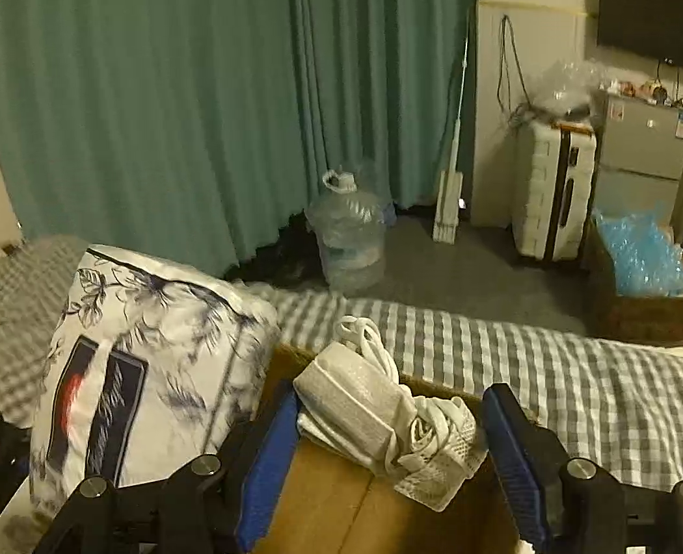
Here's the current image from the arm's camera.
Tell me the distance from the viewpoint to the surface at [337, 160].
~2.14 metres
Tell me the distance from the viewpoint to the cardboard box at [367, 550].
~0.22 metres
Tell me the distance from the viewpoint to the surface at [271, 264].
~1.81 metres
